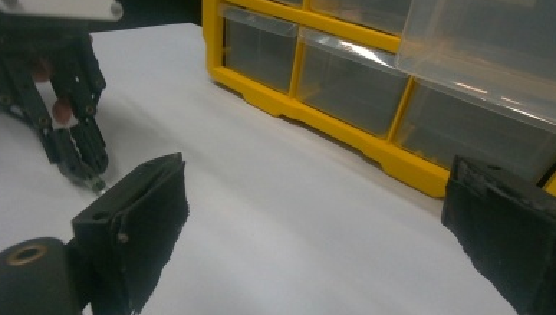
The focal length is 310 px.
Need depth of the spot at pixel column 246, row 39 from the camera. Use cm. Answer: roughly 37 centimeters
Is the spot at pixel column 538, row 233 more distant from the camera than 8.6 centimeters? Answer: no
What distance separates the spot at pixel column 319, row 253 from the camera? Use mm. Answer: roughly 216 millimeters
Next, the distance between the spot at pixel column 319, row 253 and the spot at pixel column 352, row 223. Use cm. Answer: roughly 4 centimeters
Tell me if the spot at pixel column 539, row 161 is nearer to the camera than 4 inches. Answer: no
